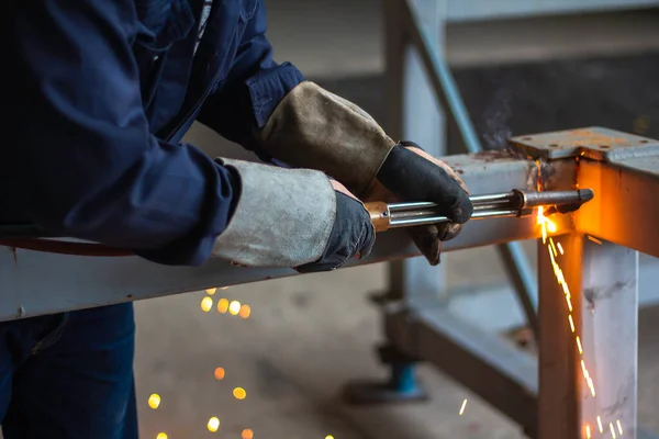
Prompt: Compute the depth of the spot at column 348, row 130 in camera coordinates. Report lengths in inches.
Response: 71.8 inches

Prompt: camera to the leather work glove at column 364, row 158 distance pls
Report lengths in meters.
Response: 1.811 meters

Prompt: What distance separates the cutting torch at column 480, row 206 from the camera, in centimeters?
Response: 178.6 centimeters

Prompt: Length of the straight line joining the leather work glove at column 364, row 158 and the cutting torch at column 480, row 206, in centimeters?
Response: 16.8 centimeters

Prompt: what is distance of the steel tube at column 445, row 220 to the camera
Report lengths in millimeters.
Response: 1733 millimeters

